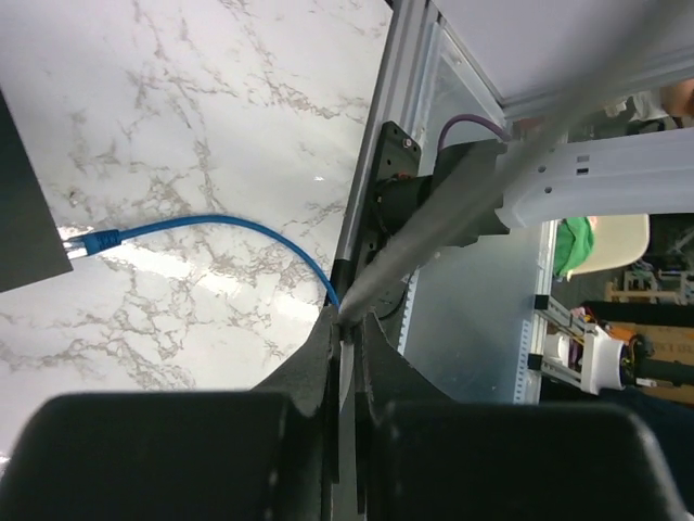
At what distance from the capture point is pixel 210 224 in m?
0.332

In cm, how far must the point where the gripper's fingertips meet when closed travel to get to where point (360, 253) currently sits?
29.2

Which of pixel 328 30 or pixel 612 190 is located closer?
pixel 612 190

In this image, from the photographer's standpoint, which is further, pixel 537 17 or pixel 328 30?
pixel 537 17

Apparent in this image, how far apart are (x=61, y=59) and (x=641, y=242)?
199.2cm

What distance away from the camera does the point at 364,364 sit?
0.094 m

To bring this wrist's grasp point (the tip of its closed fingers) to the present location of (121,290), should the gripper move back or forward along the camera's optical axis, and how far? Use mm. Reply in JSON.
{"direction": "forward", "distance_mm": 134}

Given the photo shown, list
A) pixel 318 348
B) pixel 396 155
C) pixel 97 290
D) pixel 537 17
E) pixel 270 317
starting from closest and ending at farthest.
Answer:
1. pixel 318 348
2. pixel 97 290
3. pixel 270 317
4. pixel 396 155
5. pixel 537 17

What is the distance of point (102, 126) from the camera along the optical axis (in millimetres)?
276

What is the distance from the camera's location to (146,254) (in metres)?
0.296

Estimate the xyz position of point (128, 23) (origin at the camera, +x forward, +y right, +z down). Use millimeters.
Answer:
(289, -154, -164)

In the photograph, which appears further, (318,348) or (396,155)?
(396,155)

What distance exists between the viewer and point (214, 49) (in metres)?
0.335

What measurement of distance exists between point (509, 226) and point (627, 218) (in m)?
1.726

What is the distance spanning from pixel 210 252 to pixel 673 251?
19.546 feet

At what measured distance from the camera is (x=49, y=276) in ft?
0.764

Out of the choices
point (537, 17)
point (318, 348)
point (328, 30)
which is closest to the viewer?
point (318, 348)

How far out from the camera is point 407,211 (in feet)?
1.403

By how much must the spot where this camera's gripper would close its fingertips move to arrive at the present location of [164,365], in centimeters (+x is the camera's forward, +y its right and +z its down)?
(15.4, -13.4, 5.5)

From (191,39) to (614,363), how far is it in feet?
3.251

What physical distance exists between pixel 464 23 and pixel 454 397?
0.523 m

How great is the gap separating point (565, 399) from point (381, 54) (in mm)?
817

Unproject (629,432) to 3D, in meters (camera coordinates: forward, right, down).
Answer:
(0.033, 0.021, 0.013)

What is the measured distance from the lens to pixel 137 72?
0.959 ft

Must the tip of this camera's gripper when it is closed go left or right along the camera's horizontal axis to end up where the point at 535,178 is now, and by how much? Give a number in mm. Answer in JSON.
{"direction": "right", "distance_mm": 147}

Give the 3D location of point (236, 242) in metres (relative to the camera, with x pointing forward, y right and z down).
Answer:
(0.348, -0.095, -0.016)

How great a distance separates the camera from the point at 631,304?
12.586 ft
